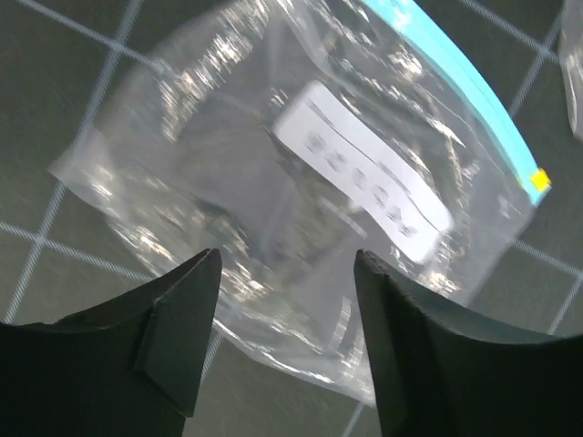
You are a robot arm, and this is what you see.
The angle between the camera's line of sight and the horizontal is 78 deg.
